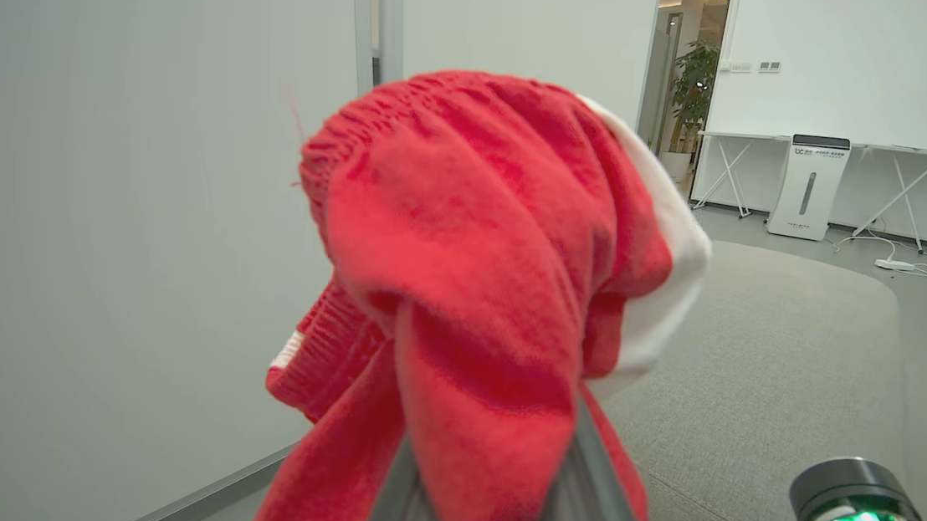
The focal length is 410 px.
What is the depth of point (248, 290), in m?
0.583
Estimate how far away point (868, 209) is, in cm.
266.3
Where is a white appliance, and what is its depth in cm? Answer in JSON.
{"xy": [817, 158], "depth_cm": 244.5}
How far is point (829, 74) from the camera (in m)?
2.497
